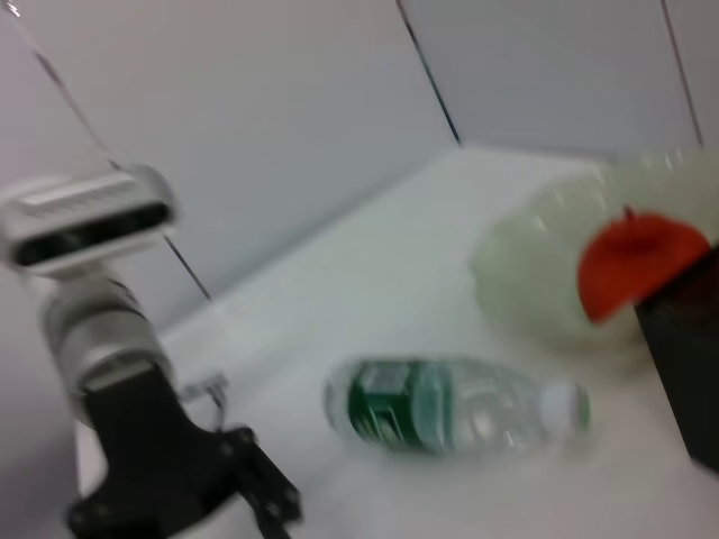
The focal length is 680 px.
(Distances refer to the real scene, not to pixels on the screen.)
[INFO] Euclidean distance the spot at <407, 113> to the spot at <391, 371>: 21.7 inches
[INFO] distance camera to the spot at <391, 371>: 17.6 inches
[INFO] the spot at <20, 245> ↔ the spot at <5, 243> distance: 0.3 inches
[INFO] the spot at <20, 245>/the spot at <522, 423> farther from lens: the spot at <522, 423>
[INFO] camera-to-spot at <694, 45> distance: 21.1 inches
